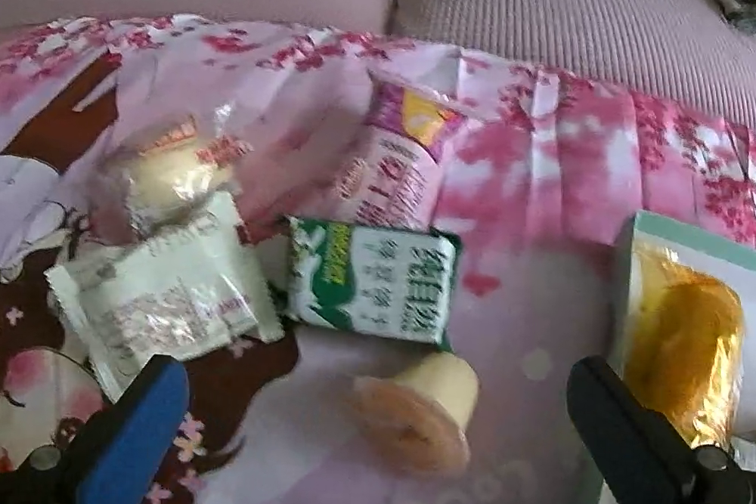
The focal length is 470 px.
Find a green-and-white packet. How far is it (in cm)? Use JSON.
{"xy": [372, 279], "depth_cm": 17.3}
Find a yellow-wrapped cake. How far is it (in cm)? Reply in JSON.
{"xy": [687, 353], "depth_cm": 13.9}
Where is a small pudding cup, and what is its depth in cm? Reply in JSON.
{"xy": [429, 412], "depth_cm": 14.0}
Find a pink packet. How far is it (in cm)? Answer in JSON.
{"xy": [403, 162], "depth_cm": 20.4}
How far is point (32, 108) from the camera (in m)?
0.266
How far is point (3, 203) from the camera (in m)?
0.215
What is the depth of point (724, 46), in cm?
34.0
